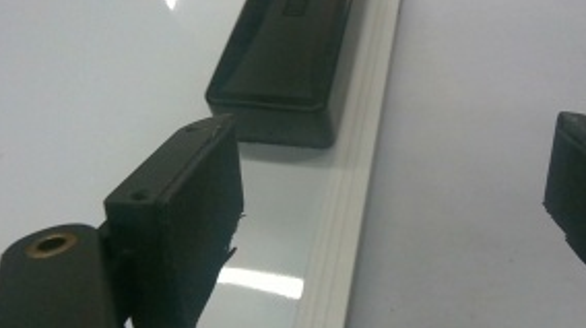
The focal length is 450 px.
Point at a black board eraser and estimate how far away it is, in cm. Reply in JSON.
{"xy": [281, 75], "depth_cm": 18.2}
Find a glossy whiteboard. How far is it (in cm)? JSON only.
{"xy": [75, 42], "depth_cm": 24.7}
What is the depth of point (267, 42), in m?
0.193
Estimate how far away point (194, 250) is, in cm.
7.9
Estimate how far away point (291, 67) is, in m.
0.185
